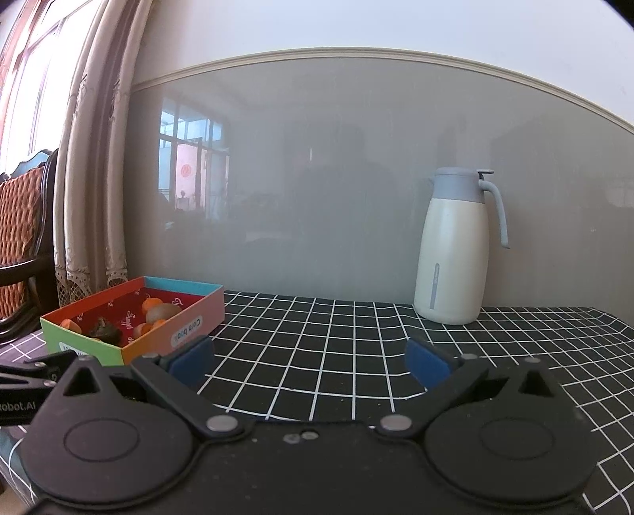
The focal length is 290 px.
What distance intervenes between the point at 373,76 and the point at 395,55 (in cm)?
8.3

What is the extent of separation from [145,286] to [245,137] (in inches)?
14.96

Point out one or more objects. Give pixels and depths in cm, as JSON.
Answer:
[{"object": "black checked cloth", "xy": [337, 357], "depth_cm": 37.0}, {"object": "box", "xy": [158, 337], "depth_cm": 26.1}]

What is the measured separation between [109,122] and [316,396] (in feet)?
2.57

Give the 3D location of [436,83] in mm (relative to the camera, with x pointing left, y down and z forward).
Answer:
(-275, -404, 509)

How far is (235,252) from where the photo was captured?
2.122 feet

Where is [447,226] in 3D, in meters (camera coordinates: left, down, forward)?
(-0.226, -0.070, 0.450)

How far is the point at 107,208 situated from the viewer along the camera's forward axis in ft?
1.99

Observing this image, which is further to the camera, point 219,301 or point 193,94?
point 193,94

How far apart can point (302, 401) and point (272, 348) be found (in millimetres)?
120

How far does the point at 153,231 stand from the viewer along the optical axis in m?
0.68

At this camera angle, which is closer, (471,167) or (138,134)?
(471,167)

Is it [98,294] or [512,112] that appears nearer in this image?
[98,294]

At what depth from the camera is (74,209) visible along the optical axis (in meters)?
0.54

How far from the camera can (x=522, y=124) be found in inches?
19.13

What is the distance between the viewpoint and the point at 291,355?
14.48 inches

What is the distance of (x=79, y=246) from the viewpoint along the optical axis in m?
0.56

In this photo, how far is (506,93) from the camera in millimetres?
479
